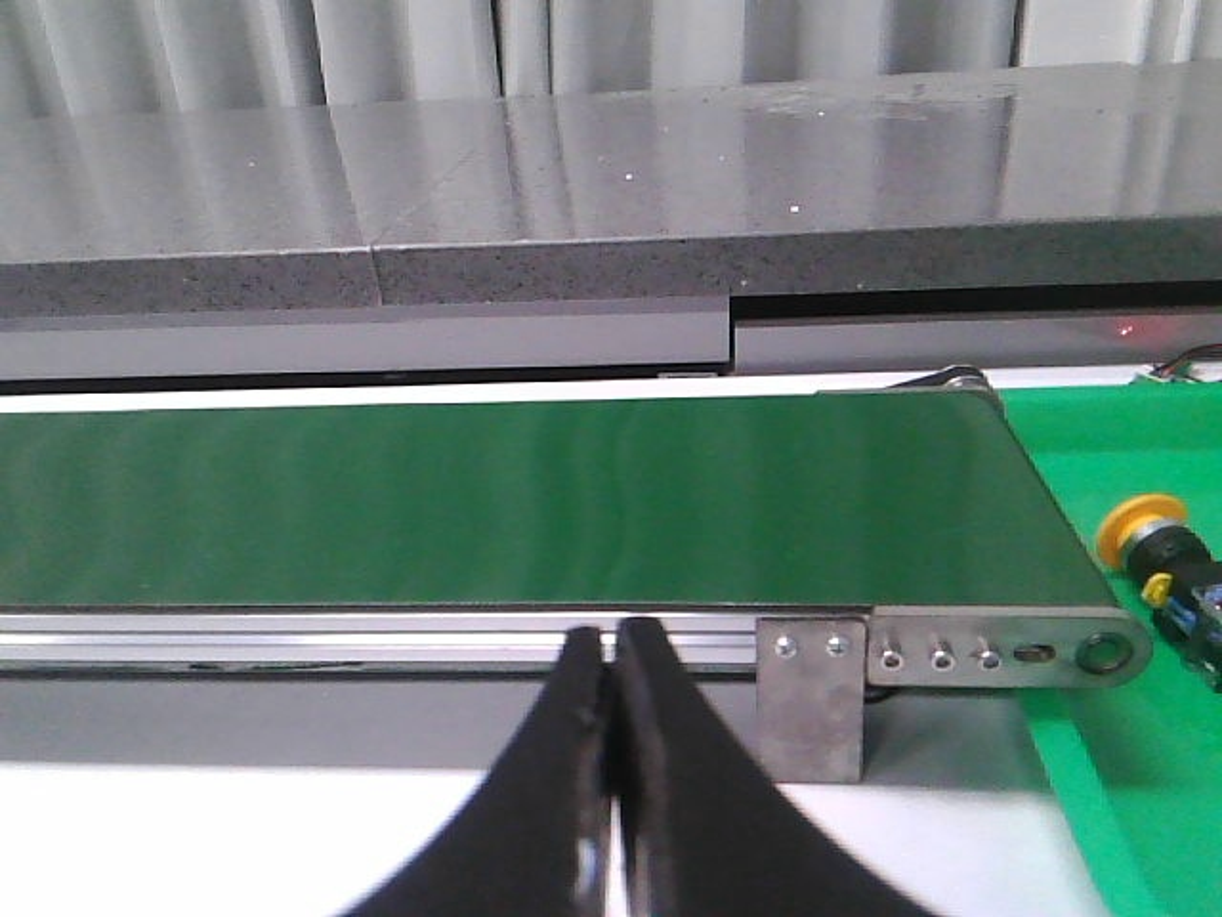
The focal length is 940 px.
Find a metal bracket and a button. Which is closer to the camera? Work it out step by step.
Metal bracket: pixel (812, 692), depth ≈ 30.1 cm
Button: pixel (1158, 560), depth ≈ 36.7 cm
Compare the depths: 30.1 < 36.7
Closer to the camera: metal bracket
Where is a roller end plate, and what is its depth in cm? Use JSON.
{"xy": [1014, 658], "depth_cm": 28.6}
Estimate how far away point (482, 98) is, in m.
1.117
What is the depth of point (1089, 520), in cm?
44.0
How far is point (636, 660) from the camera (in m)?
0.100
